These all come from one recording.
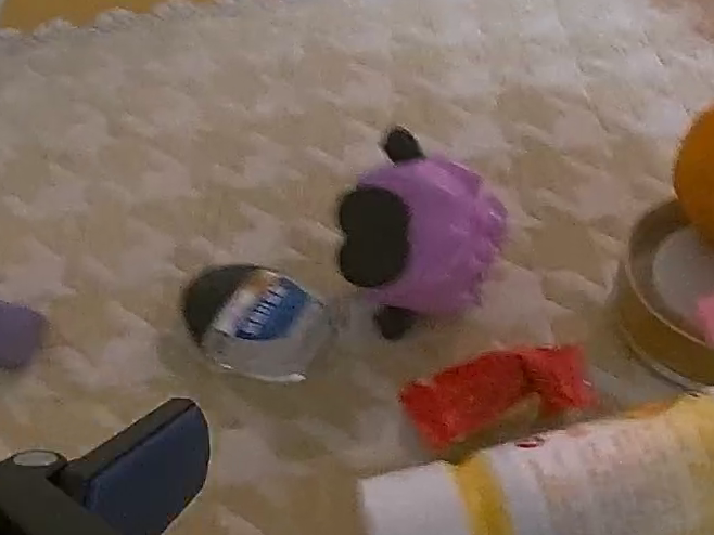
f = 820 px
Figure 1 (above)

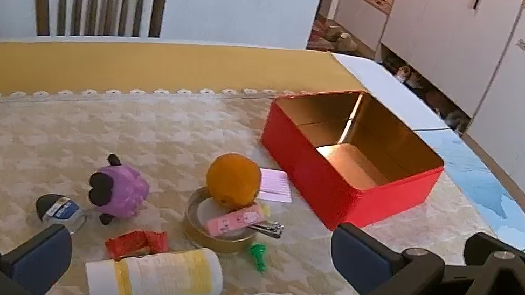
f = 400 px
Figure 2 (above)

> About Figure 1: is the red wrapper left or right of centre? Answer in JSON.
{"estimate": "right"}
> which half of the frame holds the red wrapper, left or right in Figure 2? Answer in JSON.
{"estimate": "left"}
